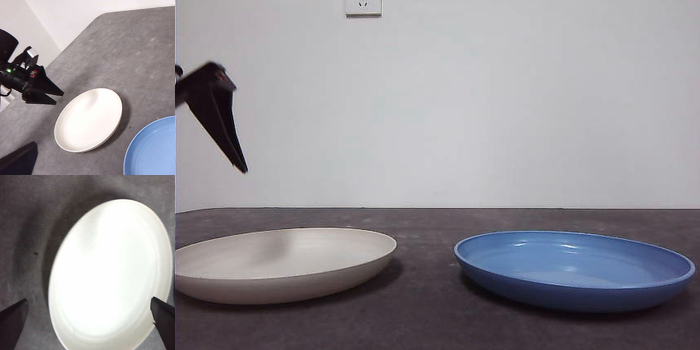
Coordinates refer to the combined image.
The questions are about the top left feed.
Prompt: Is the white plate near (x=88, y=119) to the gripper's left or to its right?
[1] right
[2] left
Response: [2]

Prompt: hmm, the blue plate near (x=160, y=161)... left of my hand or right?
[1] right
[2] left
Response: [1]

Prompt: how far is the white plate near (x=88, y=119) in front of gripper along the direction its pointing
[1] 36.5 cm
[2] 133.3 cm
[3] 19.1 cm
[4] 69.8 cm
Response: [1]

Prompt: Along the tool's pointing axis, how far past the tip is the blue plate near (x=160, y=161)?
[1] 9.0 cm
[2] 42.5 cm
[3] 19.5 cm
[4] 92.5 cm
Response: [3]

